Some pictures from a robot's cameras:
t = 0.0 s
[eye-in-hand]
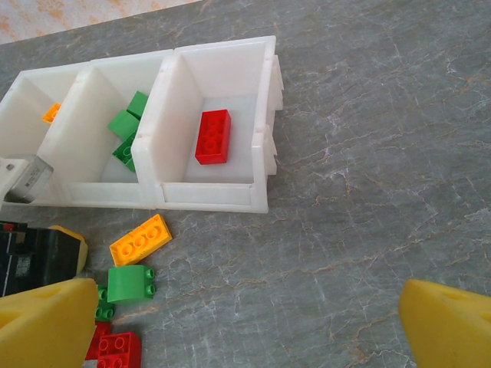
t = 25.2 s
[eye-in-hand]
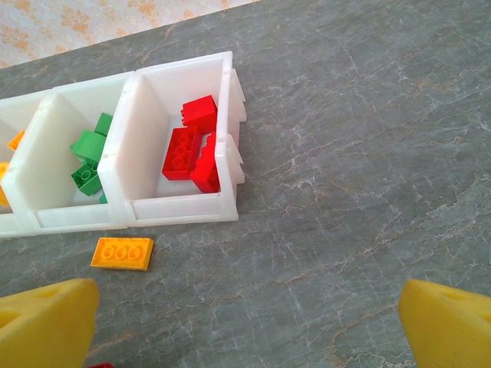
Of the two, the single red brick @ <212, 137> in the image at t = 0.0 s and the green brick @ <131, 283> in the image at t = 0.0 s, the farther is the single red brick.
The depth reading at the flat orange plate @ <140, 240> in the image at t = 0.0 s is three hundred twenty millimetres.
